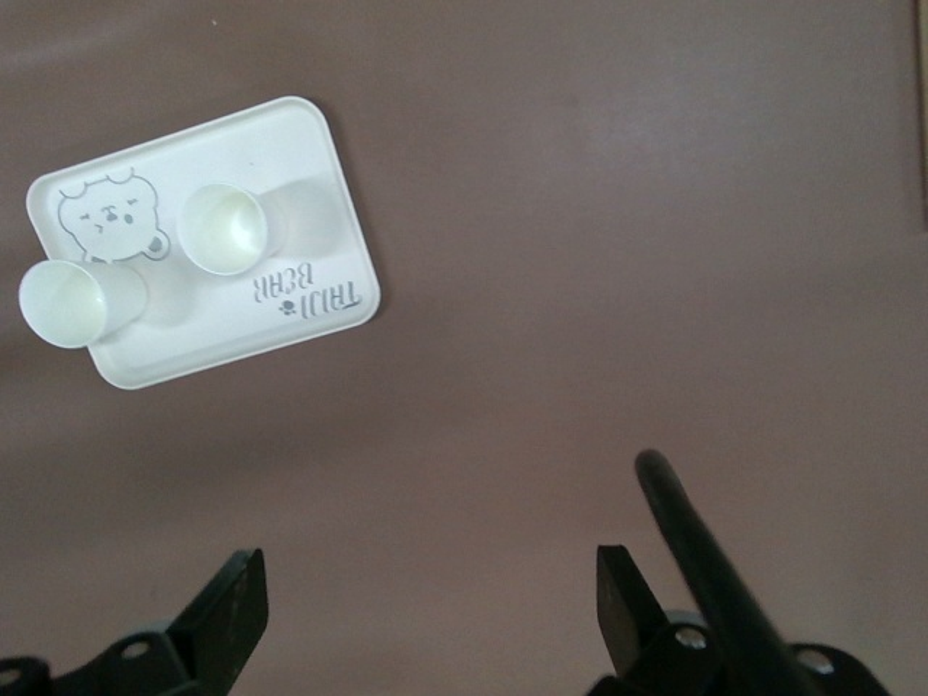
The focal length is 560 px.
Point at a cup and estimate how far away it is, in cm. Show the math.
Position in the image: (76, 303)
Edge pixels: (83, 261), (83, 345)
Apparent size = 345 − 261 = 84 px
Real size ≈ 7.4 cm
Depth = focal length × real size / apparent size = 560 × 7.4 / 84 = 49.3 cm
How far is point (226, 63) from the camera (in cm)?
51.4
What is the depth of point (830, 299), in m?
0.546
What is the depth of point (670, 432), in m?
0.583
